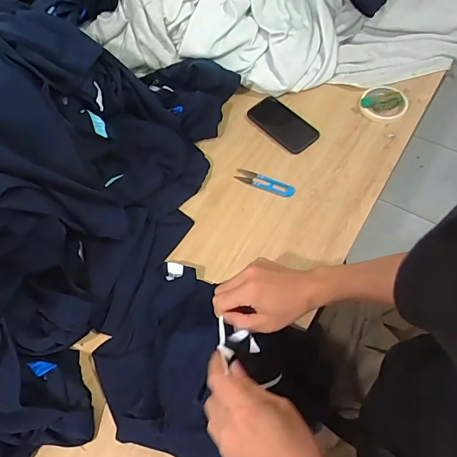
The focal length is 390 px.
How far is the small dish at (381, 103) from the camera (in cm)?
81.5
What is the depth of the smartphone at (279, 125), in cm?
81.2
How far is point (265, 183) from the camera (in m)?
0.759
